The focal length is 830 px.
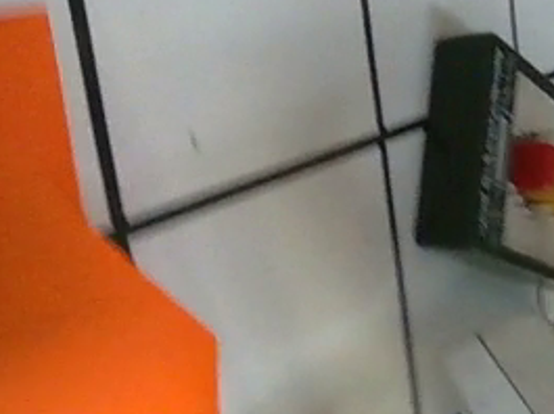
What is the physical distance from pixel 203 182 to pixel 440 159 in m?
0.099

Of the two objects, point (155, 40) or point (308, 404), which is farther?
point (308, 404)

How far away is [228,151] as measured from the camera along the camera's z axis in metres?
0.188

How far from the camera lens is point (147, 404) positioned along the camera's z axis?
0.437 ft

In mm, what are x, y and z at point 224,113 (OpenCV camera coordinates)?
(-12, -21, 187)

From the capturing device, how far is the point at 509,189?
263 millimetres

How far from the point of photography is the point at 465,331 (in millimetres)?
281

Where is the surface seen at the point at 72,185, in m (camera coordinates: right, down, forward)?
(-0.038, -0.004, 0.152)

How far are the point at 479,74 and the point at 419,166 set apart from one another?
0.110ft

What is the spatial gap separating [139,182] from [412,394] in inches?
5.03

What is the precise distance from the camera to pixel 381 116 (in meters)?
0.239

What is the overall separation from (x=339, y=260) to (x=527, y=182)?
8.1 centimetres

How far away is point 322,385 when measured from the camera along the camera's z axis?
21.8 cm

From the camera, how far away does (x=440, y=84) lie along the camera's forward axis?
26.0 centimetres

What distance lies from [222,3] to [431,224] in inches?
4.02

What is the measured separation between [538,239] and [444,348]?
0.166 ft

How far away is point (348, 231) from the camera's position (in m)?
0.226

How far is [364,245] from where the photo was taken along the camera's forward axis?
0.764 ft

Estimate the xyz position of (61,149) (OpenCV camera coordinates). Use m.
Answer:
(-0.040, -0.011, 0.150)

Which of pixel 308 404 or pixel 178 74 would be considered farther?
pixel 308 404
